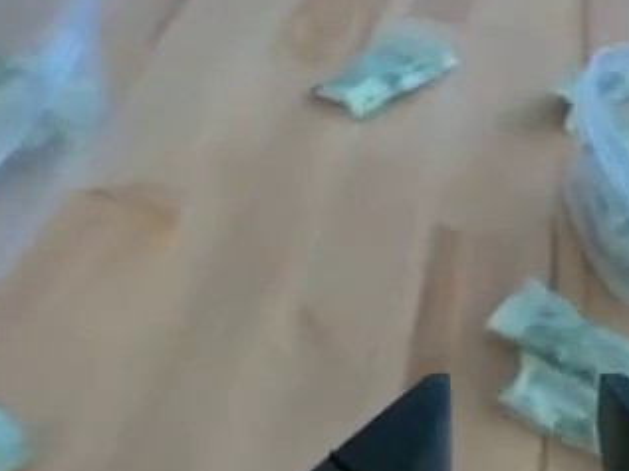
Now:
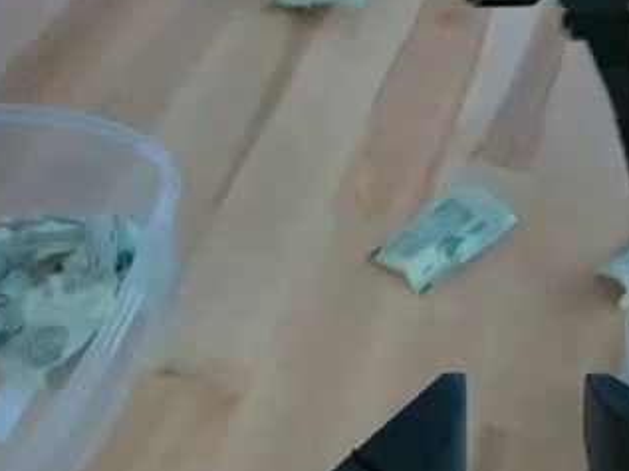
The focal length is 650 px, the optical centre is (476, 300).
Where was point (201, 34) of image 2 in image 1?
out of view
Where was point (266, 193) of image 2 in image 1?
[197, 44]
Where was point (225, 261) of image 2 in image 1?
[155, 98]
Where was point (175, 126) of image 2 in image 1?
out of view
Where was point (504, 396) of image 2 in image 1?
[456, 205]
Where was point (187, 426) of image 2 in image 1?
[119, 238]
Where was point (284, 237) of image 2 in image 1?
[218, 79]
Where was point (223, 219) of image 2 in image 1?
[152, 65]
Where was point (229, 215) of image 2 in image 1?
[158, 61]
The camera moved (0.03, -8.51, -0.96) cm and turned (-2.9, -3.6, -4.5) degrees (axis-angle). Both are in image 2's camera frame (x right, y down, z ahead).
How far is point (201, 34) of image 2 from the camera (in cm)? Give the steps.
Same point in image 1: out of view, so can't triangulate
Depth by eye ≈ 33.2 cm
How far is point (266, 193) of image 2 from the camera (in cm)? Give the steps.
Same point in image 1: (197, 44)
Lens distortion: small
Corrected for the turn = (197, 44) rotated by (2.9, 3.6, 4.5) degrees = (261, -8)
Shift in y = -8 - 193 = -201 px
Pixels from centre = -8 - 300 = -308 px
Depth = (focal length × move down - pixels from centre × move ahead) / shift = (650 × (-8.51) - (-308) × (-0.96)) / (-201) = (-5531.5 - 295.68) / (-201) = -5827.18 / (-201) = 29.0 cm
